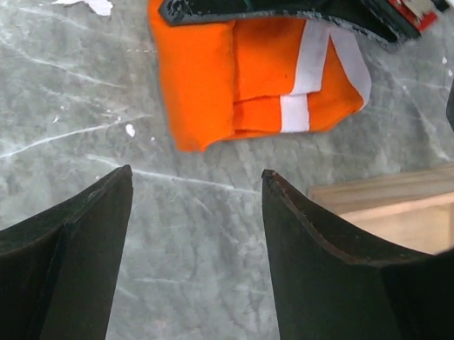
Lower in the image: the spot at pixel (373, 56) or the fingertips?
In the image, the fingertips appear lower than the spot at pixel (373, 56).

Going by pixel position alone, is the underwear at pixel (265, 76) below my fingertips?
No.

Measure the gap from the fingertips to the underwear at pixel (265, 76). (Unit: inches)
Estimated at 3.9 in.

